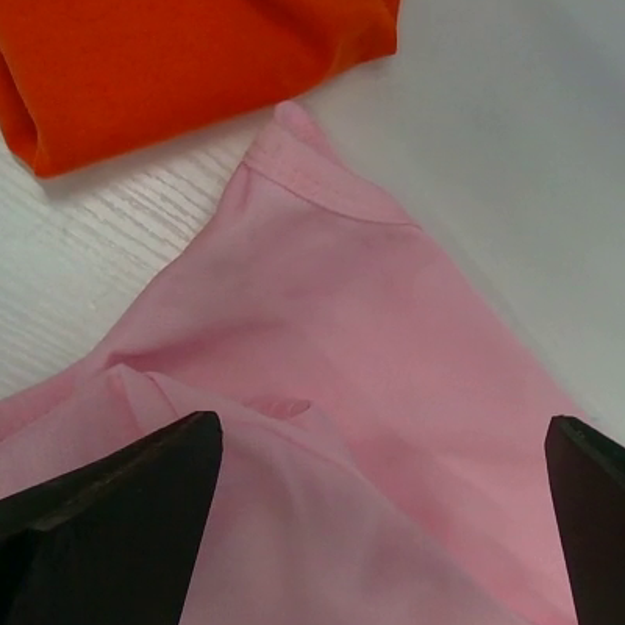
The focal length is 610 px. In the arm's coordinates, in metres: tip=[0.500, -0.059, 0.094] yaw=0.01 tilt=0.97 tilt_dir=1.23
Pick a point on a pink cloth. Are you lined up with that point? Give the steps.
Pink cloth: at (321, 305)
Where the gripper would land if it went straight down: (312, 411)
Gap right in the picture ~ 0.008 m
Gap up in the picture ~ 0.036 m
Picture right, in the arm's axes = (cos(yaw), sin(yaw)) = (cos(0.01), sin(0.01)) = (1.000, 0.010)
Picture up, in the arm's axes = (-sin(yaw), cos(yaw)) = (-0.010, 1.000)
Move = gap right * picture right + gap up * picture up = 0.008 * (1.000, 0.010) + 0.036 * (-0.010, 1.000) = (0.008, 0.036) m
Target = tip + move = (0.500, -0.059) + (0.008, 0.036) = (0.508, -0.023) m
Distance to move = sqrt(0.008**2 + 0.036**2) = 0.037 m
Lined up (within 0.02 m)? 0.037 >= 0.02, so no
